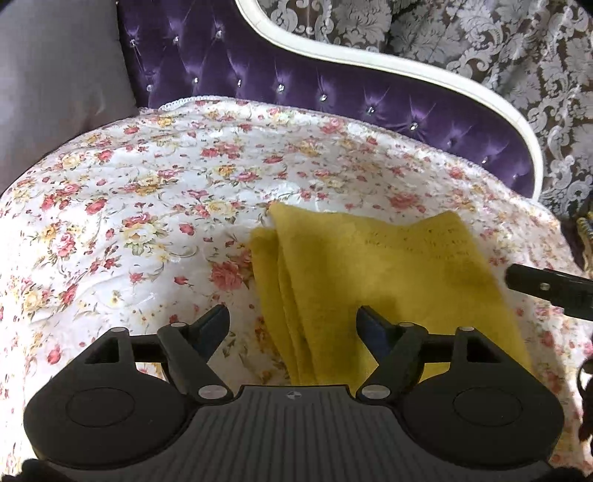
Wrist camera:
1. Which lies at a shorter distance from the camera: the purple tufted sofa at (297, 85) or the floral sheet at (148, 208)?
The floral sheet.
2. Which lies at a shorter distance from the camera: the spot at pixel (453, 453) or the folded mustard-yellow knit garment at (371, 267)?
The spot at pixel (453, 453).
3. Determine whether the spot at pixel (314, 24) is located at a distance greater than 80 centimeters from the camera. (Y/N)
N.
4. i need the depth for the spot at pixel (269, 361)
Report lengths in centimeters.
Approximately 15.6 centimeters.
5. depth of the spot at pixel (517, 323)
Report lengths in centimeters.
Approximately 20.6 centimeters.
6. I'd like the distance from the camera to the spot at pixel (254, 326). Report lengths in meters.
Approximately 0.172 meters.
